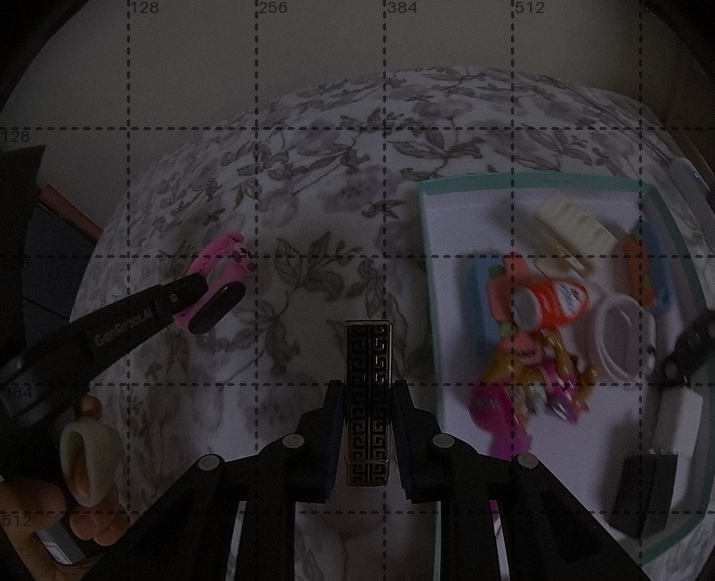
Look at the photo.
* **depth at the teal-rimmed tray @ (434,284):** 6.1 in
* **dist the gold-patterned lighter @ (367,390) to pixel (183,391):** 8.1 in
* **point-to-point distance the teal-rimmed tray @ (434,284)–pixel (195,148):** 22.3 in
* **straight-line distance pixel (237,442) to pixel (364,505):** 4.3 in
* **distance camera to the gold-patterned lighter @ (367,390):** 4.3 in
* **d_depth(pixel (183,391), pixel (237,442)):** 1.4 in
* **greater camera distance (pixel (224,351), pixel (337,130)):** pixel (337,130)
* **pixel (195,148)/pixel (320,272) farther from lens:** pixel (195,148)
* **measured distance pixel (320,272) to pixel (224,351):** 4.2 in
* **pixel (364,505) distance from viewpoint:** 5.4 in
